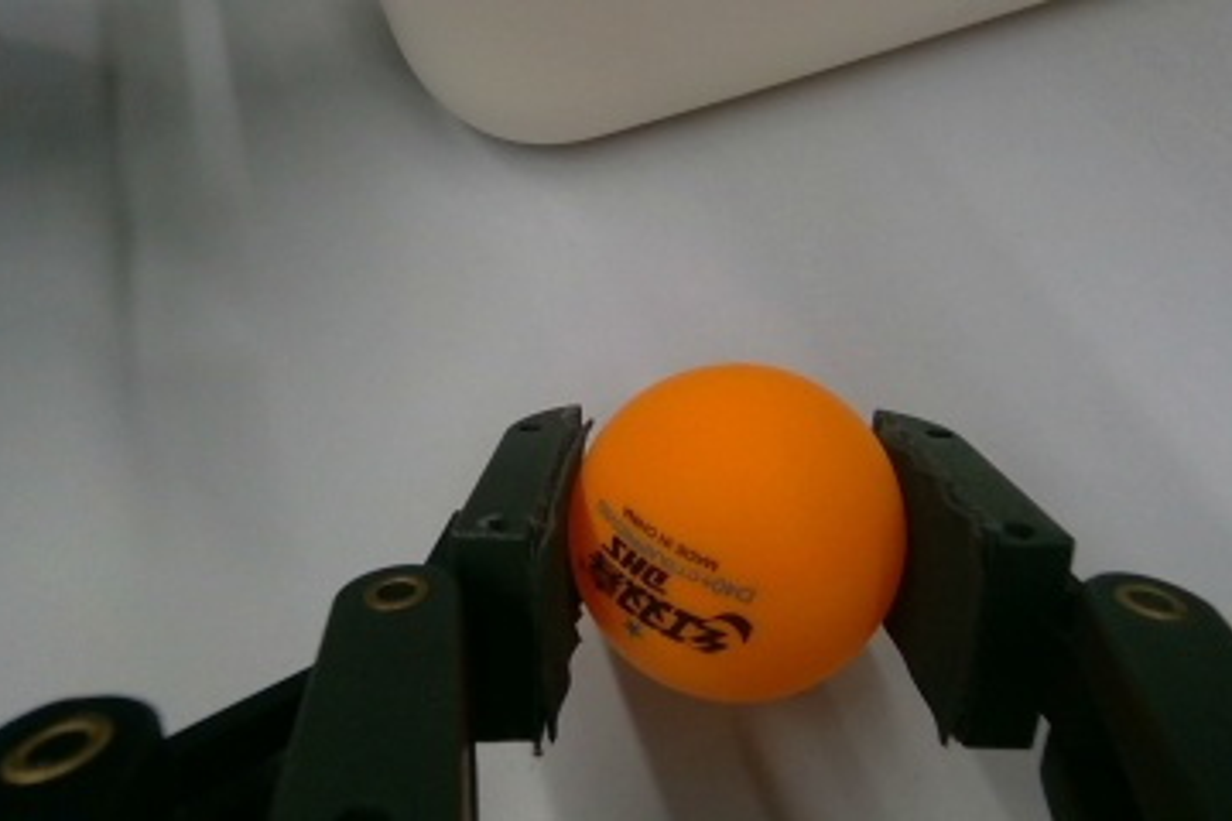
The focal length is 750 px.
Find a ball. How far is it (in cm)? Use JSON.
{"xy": [737, 514], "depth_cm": 6.2}
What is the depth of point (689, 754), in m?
0.110
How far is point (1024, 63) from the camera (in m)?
0.180
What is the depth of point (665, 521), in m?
0.063
